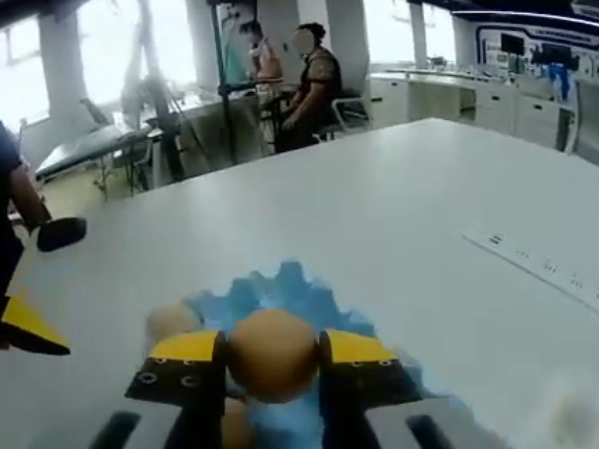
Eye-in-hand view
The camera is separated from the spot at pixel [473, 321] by 0.223 meters.
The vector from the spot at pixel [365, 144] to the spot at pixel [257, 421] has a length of 0.655 meters.
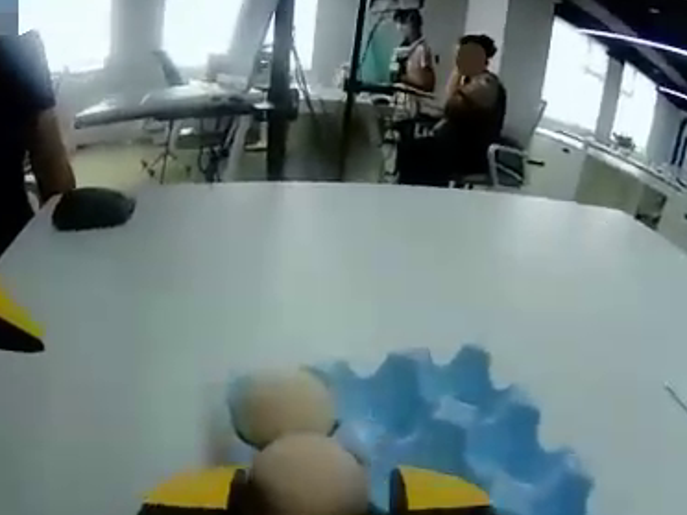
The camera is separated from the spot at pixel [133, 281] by 0.277 meters.
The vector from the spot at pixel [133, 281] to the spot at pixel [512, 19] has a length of 4.457 meters.
